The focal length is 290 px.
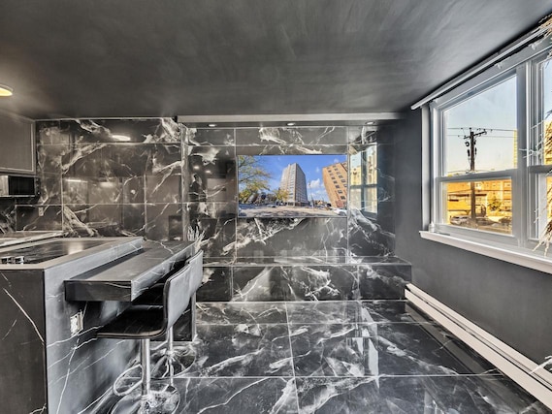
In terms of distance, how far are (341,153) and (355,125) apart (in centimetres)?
42

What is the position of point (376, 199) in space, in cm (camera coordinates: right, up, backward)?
(140, 11, -410)

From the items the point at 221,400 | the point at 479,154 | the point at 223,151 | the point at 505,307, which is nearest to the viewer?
the point at 221,400

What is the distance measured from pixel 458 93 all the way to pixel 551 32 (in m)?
2.16

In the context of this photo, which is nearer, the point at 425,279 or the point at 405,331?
the point at 405,331

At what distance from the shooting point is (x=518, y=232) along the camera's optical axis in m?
2.22

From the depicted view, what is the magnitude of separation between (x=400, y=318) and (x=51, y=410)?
295 cm

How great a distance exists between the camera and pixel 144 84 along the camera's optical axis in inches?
106

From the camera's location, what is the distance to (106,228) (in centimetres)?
378

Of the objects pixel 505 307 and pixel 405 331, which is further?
pixel 405 331

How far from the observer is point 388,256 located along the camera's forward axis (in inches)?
160

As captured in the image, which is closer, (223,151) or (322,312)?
(322,312)

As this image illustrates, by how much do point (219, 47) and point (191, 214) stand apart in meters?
2.47

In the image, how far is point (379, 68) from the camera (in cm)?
243

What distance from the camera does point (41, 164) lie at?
147 inches

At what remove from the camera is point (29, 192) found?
367 cm

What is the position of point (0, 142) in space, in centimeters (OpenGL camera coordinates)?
(-313, 74, -328)

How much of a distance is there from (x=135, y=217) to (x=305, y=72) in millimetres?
2776

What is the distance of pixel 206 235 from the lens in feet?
13.3

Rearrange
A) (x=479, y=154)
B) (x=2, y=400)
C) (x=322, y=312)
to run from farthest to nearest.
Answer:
(x=322, y=312)
(x=479, y=154)
(x=2, y=400)

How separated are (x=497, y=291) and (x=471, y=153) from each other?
1234 millimetres

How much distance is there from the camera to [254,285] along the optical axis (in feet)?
11.9

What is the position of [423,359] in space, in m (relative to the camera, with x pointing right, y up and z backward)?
(1.17, -1.21, -2.35)
